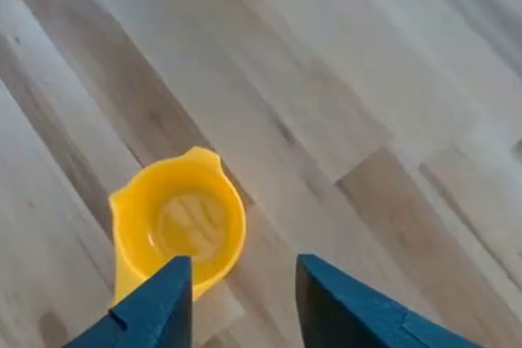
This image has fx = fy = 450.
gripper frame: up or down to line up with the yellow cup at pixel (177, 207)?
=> Go down.
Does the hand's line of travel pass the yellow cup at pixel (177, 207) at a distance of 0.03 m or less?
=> no
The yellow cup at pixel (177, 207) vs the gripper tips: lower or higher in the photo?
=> The yellow cup at pixel (177, 207) is higher in the photo.
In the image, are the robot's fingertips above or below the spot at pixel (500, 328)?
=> In the image, the robot's fingertips are above the spot at pixel (500, 328).
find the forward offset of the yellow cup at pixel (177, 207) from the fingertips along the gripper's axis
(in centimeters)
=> 16.4 cm from the fingertips.
